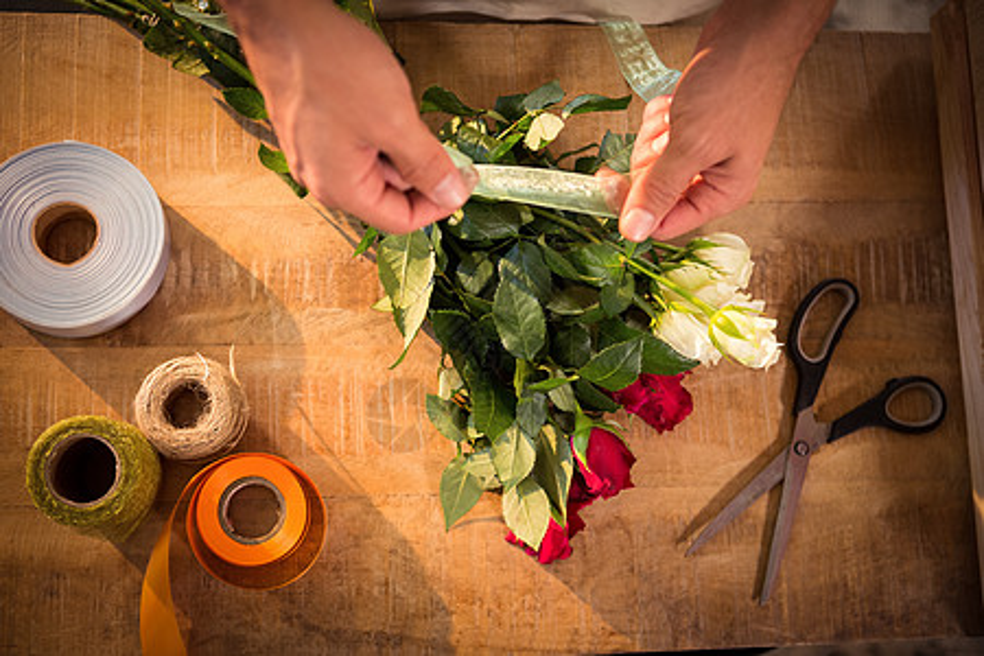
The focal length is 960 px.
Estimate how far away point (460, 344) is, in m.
0.556
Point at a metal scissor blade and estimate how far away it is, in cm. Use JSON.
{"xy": [792, 490], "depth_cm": 64.1}
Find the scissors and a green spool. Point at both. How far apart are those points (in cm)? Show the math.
Scissors: at (818, 431), depth ≈ 64.6 cm
Green spool: at (92, 475), depth ≈ 60.1 cm
Offset in the image plane ≈ 46.9 cm
Depth offset = 64.6 - 60.1 = 4.5 cm
Straight-line distance = √(offset in the image plane² + depth offset²) = √(46.9² + 4.5²) = 47.1 cm
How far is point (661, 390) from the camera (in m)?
0.563
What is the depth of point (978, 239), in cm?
65.5
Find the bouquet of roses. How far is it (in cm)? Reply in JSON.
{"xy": [556, 324], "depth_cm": 55.5}
